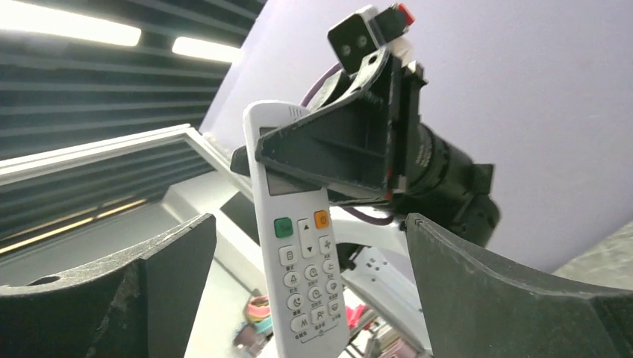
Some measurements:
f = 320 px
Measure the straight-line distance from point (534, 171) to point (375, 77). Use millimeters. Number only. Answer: 608
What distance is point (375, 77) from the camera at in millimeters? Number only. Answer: 198
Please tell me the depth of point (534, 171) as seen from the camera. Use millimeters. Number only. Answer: 654
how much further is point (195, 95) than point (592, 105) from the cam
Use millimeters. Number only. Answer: 2915
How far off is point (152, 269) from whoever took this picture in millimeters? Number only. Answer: 92
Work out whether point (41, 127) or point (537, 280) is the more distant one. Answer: point (41, 127)
